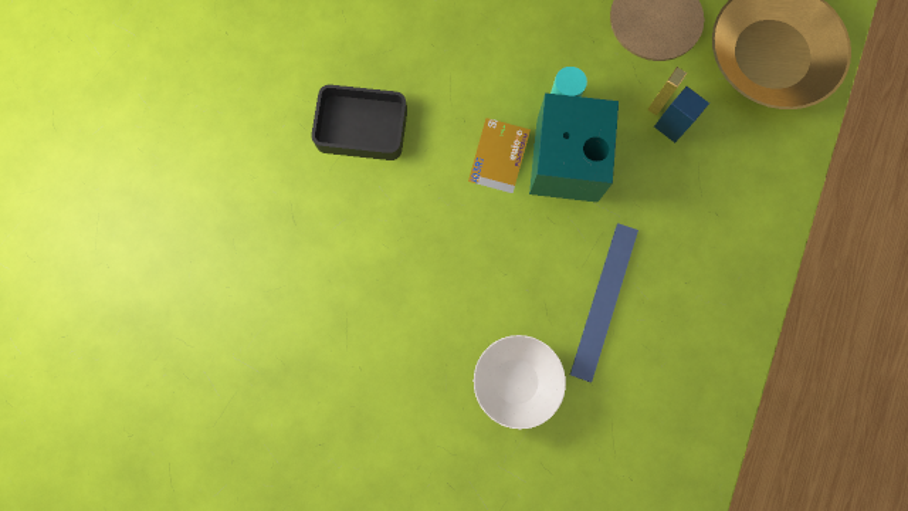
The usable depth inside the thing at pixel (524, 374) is 1.3 inches.
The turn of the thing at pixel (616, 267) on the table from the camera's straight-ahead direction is 20°.
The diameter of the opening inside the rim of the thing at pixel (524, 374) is 3.3 inches.
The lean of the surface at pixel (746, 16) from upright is 60°.
